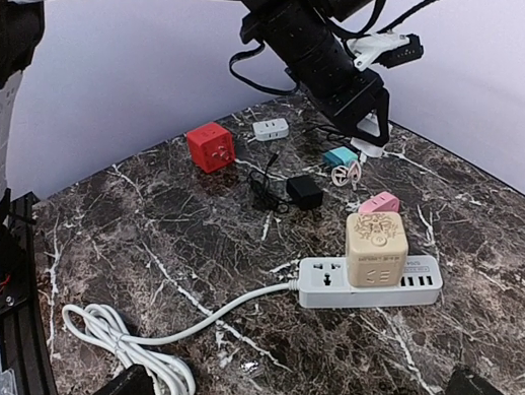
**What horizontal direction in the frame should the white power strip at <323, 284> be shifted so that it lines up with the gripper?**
left

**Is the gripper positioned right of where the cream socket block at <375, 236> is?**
No.

